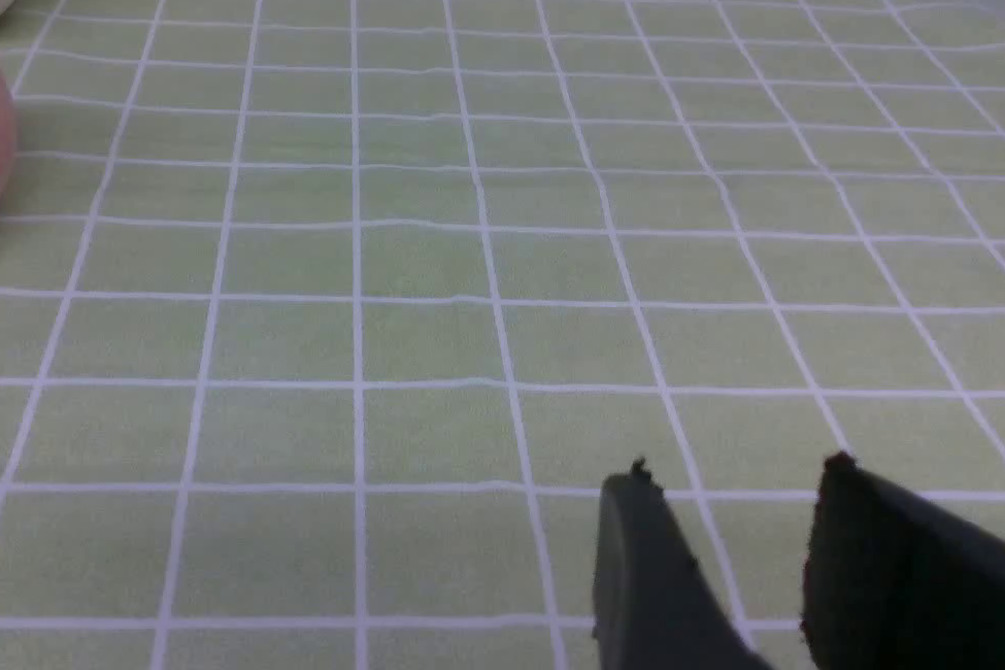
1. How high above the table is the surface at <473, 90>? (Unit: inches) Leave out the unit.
0.0
